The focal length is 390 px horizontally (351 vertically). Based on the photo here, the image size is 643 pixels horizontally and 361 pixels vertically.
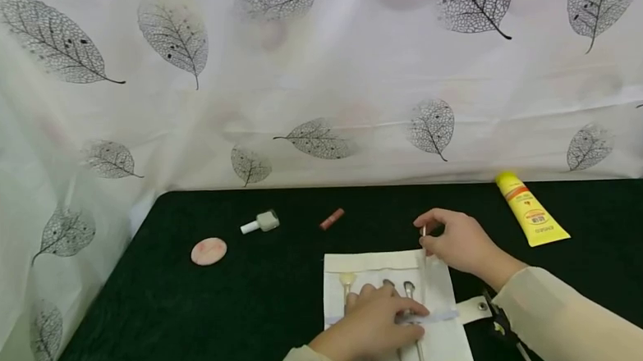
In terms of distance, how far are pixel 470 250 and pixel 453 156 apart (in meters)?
0.222

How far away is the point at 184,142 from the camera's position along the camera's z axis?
712mm

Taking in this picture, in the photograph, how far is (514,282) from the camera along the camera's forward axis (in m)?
0.448

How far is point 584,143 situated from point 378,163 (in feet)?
1.115

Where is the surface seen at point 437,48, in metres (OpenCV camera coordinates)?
(0.163, -0.205, 0.526)

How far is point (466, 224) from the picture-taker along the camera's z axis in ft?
1.724

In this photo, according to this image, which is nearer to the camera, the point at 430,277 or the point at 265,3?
the point at 265,3

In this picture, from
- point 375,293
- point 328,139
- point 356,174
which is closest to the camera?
point 375,293

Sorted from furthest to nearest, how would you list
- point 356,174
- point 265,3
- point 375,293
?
point 356,174 → point 375,293 → point 265,3

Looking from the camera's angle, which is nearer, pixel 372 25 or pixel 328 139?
pixel 372 25

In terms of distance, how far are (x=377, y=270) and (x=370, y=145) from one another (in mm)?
227

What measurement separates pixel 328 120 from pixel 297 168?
13.4cm

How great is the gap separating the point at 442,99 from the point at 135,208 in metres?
0.631

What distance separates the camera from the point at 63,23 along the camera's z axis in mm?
508

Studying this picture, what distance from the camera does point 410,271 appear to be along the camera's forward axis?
61.1 cm

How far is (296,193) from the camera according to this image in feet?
2.569

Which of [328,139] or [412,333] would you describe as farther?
[328,139]

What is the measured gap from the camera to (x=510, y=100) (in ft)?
1.880

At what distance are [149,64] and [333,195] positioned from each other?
41.3cm

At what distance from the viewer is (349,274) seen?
621 millimetres

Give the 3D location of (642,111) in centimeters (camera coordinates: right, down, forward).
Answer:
(51.1, -12.2, 60.1)

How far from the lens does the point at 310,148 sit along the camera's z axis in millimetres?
679

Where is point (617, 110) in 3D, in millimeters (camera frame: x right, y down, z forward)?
(469, -123, 599)
